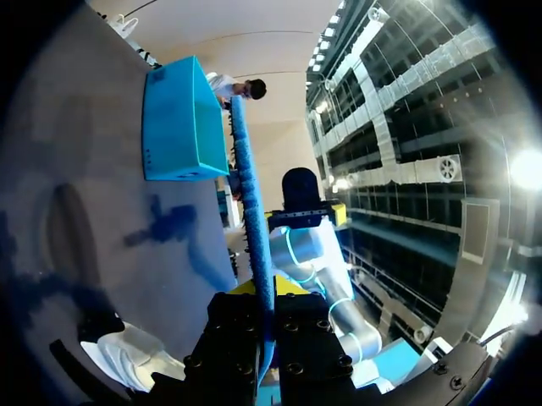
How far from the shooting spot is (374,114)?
3.748 meters

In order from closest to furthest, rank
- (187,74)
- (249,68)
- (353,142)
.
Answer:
1. (187,74)
2. (249,68)
3. (353,142)

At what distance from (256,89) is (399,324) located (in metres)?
6.901

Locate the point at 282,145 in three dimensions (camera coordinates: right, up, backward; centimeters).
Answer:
(19.0, 91.0, -251.5)

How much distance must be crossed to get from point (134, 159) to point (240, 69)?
83.49 inches

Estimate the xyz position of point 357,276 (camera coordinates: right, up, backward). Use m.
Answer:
(3.431, -2.687, -5.991)

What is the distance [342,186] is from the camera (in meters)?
6.261

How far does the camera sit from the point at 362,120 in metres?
4.281

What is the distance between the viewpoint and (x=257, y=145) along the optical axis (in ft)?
8.223

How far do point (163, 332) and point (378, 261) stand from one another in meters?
6.276

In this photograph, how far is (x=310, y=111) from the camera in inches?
257.31

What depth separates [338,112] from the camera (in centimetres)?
526.6

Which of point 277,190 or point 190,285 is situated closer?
point 190,285

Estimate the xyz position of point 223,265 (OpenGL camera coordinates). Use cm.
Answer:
(-24.2, -30.4, -88.0)

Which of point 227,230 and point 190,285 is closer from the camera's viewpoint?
point 190,285

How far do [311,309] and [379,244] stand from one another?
5980mm

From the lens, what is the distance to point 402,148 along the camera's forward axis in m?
3.405

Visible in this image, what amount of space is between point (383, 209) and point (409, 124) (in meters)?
2.674

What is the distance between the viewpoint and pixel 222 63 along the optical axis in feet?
4.968

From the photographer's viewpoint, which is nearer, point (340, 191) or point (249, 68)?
point (249, 68)

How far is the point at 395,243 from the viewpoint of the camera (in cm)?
418.0

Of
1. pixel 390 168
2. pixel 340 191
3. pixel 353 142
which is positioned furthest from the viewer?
pixel 340 191

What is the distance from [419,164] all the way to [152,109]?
4.596 m
